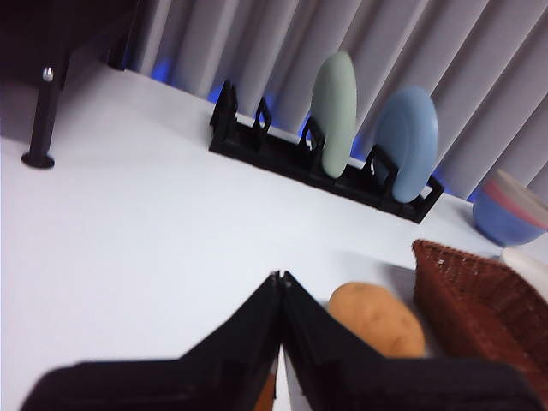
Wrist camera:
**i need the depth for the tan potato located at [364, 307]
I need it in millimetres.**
The camera is 331 mm from the tan potato located at [364, 307].

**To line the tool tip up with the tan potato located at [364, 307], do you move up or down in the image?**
Needs to go down.

